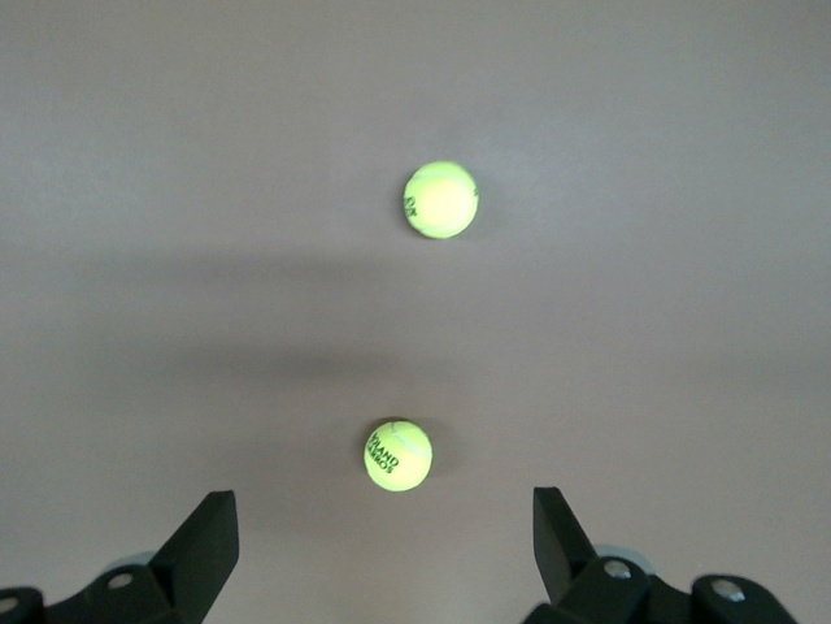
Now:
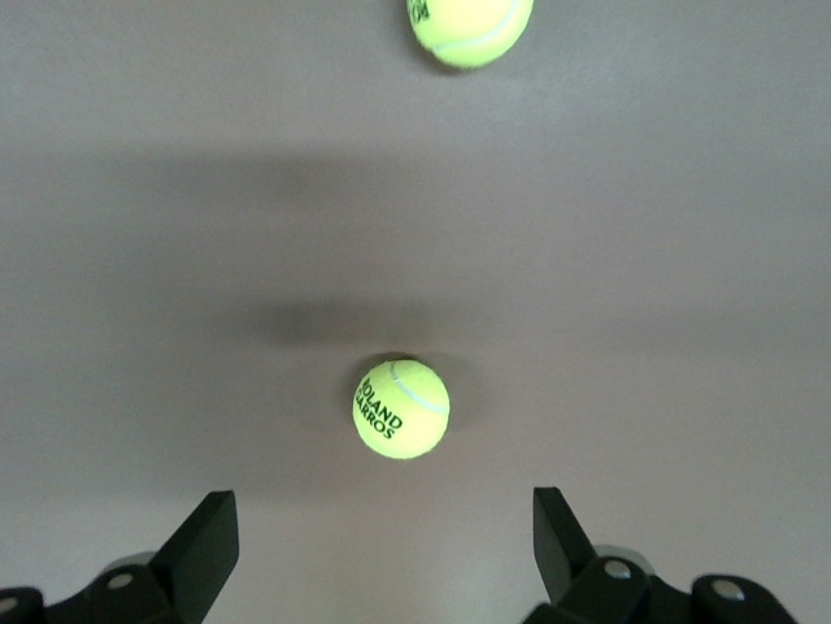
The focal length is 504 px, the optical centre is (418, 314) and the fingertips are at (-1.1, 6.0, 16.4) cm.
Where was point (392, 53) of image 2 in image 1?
[395, 227]
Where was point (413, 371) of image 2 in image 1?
[407, 427]
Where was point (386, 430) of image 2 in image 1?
[387, 467]
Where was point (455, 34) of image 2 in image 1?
[432, 223]
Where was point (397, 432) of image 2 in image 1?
[395, 469]
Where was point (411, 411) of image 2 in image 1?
[405, 454]
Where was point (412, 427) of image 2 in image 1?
[405, 465]
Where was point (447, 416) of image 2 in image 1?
[430, 460]
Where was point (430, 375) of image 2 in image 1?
[418, 430]
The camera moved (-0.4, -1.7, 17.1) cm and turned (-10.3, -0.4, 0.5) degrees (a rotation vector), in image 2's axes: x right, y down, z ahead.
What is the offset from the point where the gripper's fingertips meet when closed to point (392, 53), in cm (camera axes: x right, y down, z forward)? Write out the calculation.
Match in image 1: (395, 227)
Lens distortion: small
Without the rotation = (395, 227) rotated by (10.3, 0.4, -0.5) degrees = (396, 130)
Disparity in y = 130 − 53 = 77 px
Pixels from centre = 130 − 314 = -184 px
Depth = (focal length × move down − pixels from centre × move ahead) / disparity = (504 × (-1.7) − (-184) × 17.1) / 77 = (-856.8 − (-3146.4)) / 77 = 2289.6 / 77 = 29.7 cm
Right of the camera = (x − centre x) × depth / focal length = (392 − 418) × 29.7 / 504 = -1.5 cm
Down from the camera = (y − centre y) × depth / focal length = (53 − 314) × 29.7 / 504 = -15.4 cm
Offset = (right, down, depth) − fingertips = (-1.5, -15.4, 29.7) − (-1.1, 6.0, 16.4) = (-0.4, -21.4, 13.3) cm
Would closing now pinch that exact spot? no
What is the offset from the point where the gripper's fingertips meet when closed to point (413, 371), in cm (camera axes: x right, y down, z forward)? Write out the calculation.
Match in image 1: (407, 427)
Lens distortion: small
Without the rotation = (407, 427) rotated by (10.3, 0.4, -0.5) degrees = (411, 335)
Disparity in y = 335 − 371 = -36 px
Pixels from centre = 335 − 314 = 21 px
Depth = (focal length × move down − pixels from centre × move ahead) / disparity = (504 × (-1.7) − 21 × 17.1) / (-36) = (-856.8 − 359.1) / (-36) = -1215.9 / (-36) = 33.8 cm
Right of the camera = (x − centre x) × depth / focal length = (413 − 418) × 33.8 / 504 = -0.3 cm
Down from the camera = (y − centre y) × depth / focal length = (371 − 314) × 33.8 / 504 = 3.8 cm
Offset = (right, down, depth) − fingertips = (-0.3, 3.8, 33.8) − (-1.1, 6.0, 16.4) = (0.8, -2.2, 17.4) cm
Would closing now pinch that exact spot? no
